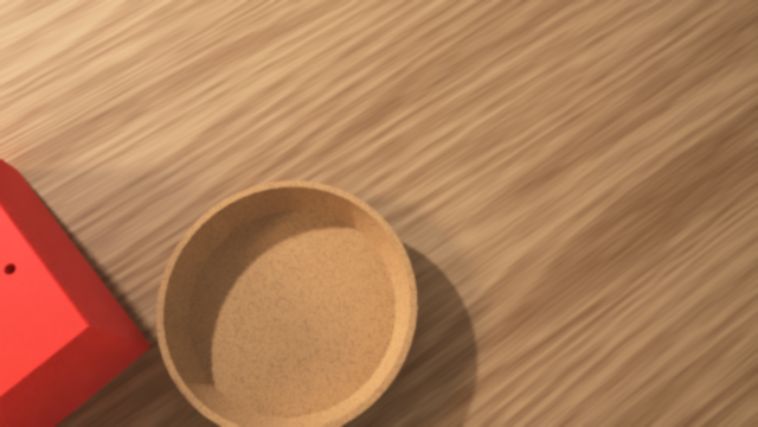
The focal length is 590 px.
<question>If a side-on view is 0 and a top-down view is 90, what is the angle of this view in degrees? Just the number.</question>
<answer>71</answer>
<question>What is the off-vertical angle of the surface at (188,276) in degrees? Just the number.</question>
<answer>24</answer>
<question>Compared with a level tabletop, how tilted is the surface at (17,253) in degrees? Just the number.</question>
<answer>0</answer>
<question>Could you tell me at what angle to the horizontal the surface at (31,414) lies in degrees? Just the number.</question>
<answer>90</answer>
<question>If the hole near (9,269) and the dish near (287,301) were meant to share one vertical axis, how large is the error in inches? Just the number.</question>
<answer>4</answer>
